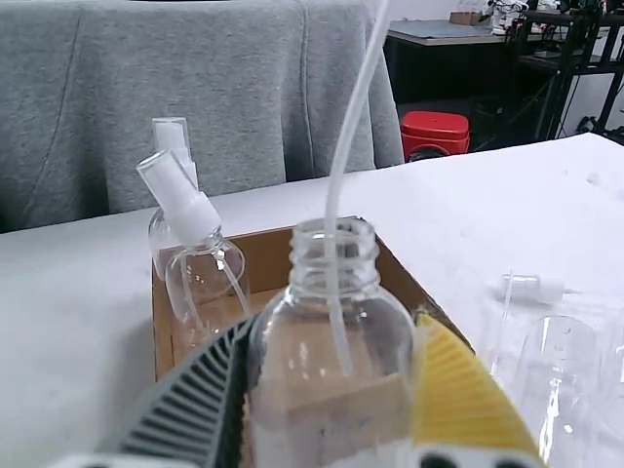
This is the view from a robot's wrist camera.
Q: ok so the loose bottle at (x=561, y=366) and the open bottle at (x=331, y=323), which one is further away from the camera in this shot
A: the loose bottle
Q: The cardboard box at (x=268, y=239) further away than pixel (x=35, y=103)?
A: no
Q: farther from camera: pixel (x=63, y=81) than pixel (x=565, y=306)?
A: yes
